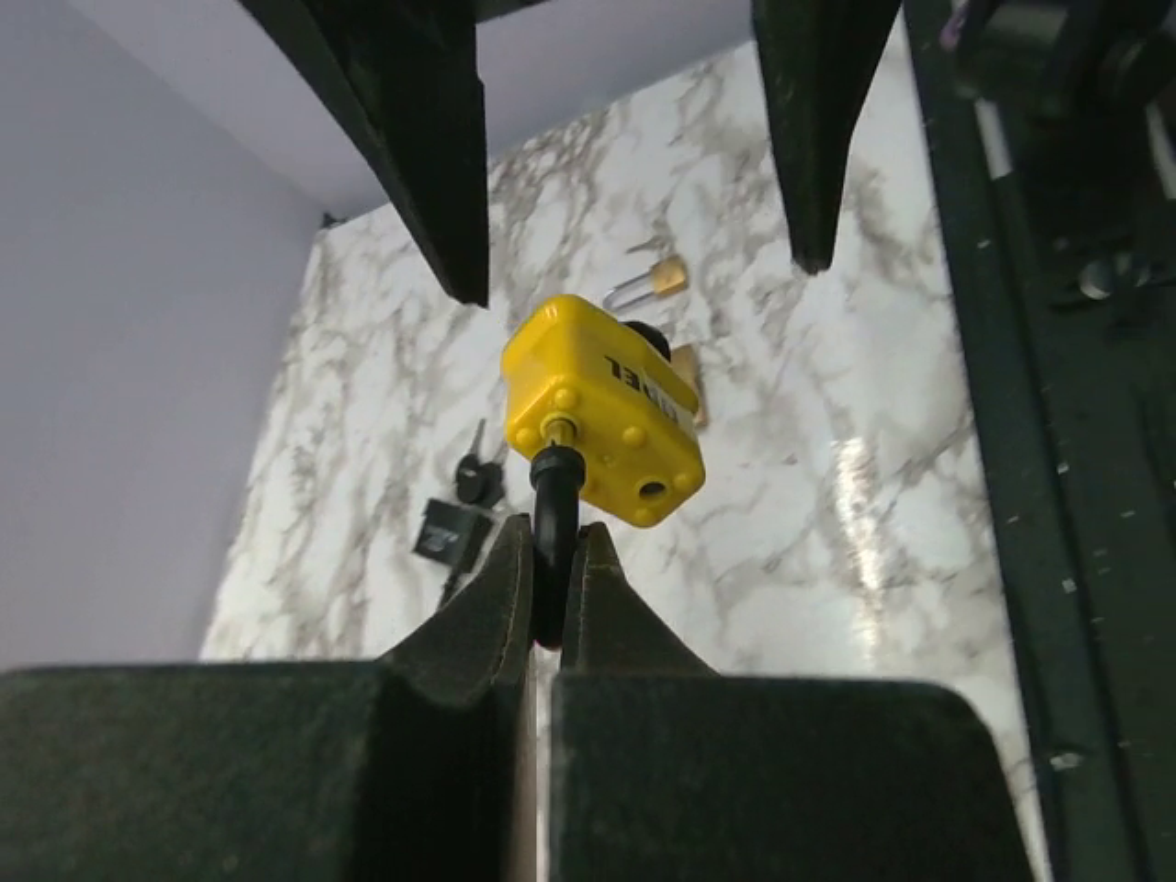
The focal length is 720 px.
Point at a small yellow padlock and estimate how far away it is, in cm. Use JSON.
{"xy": [581, 372], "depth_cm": 14.4}
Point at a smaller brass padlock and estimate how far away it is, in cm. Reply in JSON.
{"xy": [664, 280], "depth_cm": 57.4}
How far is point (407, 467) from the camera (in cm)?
65.7
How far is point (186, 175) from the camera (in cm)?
78.5
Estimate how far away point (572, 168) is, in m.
0.703
